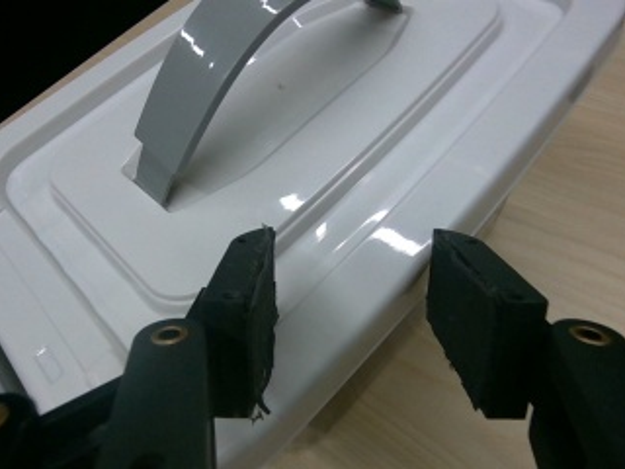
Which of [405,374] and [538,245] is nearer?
[405,374]

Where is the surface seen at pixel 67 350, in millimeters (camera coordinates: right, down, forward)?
(-78, 37, 134)

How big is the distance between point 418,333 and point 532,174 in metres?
0.13

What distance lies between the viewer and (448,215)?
0.396ft

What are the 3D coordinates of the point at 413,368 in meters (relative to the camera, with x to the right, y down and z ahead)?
(0.052, 0.070, 0.221)

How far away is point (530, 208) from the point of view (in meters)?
0.26

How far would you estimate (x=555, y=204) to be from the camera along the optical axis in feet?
0.85

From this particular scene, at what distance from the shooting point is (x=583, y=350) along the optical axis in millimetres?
64

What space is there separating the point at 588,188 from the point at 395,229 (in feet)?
0.67

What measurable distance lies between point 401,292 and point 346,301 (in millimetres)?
14

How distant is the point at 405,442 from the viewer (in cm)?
20.3

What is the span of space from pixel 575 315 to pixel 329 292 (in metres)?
0.17

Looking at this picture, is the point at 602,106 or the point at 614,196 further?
the point at 602,106

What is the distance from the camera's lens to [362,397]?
0.22m

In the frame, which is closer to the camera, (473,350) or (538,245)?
(473,350)

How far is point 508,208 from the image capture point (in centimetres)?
26.3

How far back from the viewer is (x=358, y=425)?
21.1cm

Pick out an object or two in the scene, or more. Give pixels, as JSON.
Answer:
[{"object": "grey handle", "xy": [198, 88]}, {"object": "lid", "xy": [372, 118]}]
